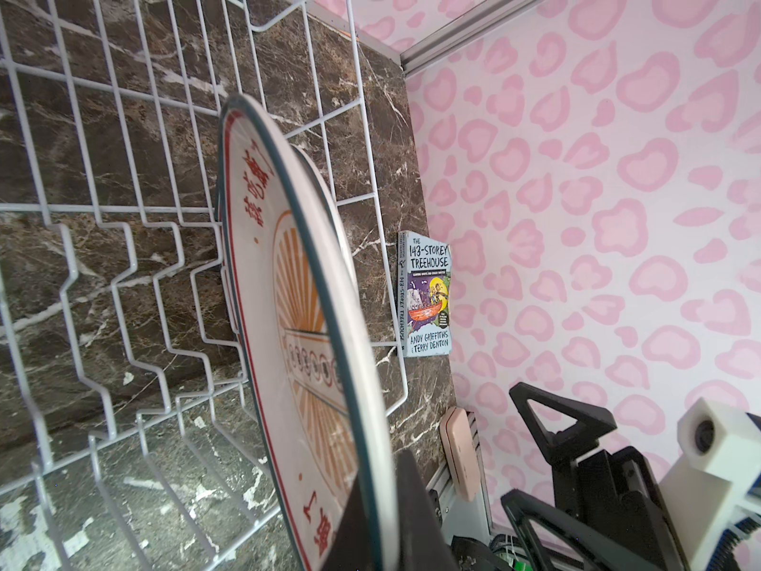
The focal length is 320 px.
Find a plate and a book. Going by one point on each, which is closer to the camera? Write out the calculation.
Plate: pixel (278, 217), depth ~ 13.4 cm
Book: pixel (424, 254), depth ~ 57.0 cm
Compare the depths: 13.4 < 57.0
Answer: plate
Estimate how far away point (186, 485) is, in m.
0.270
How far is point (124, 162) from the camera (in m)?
0.252
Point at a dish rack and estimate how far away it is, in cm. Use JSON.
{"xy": [215, 395], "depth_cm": 29.0}
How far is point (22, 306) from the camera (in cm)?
20.4
